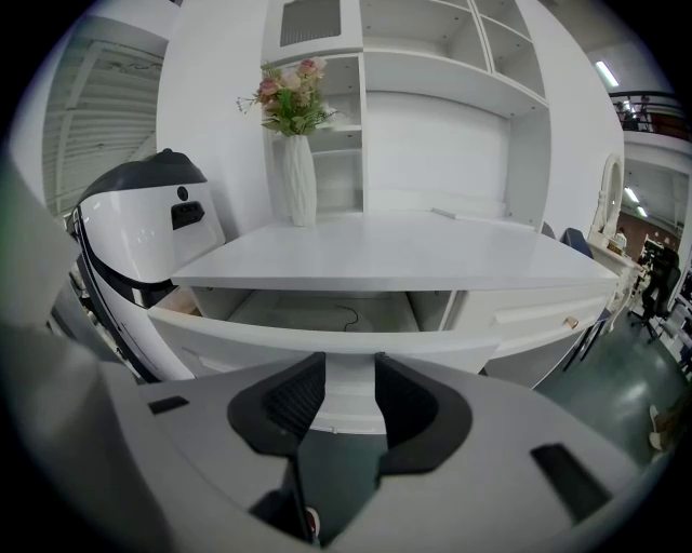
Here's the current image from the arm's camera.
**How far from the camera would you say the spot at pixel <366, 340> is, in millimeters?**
~110 mm

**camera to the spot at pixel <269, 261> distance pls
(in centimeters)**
~19.1 cm

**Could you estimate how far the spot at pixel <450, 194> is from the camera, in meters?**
~0.606 m

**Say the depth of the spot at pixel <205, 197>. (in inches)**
~19.8 in

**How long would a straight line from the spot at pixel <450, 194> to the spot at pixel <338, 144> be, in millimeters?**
~505 mm

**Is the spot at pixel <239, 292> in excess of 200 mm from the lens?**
yes

